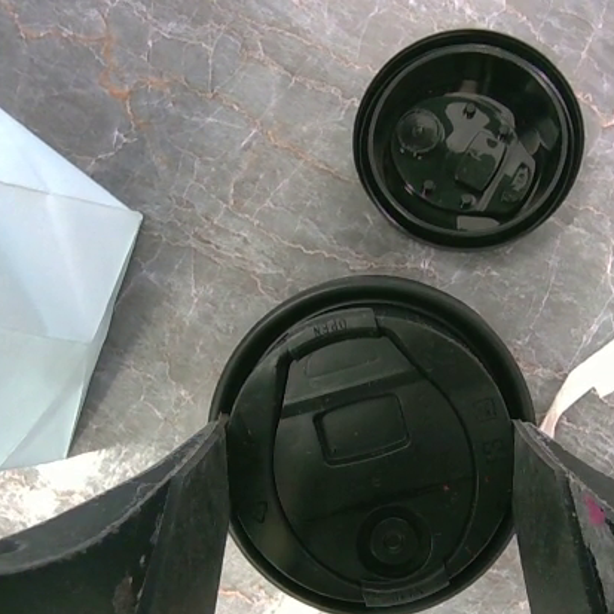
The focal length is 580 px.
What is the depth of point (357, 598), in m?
0.147
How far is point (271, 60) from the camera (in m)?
0.254
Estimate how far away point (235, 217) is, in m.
0.251
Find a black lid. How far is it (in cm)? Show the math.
Pixel: (470, 133)
Opposite edges: (354, 139), (583, 139)
Size in the image = 583 - 354 = 229 px
Real size ≈ 9.1 cm
Depth = focal length · real size / size in the image = 580 · 9.1 / 229 = 23.0 cm
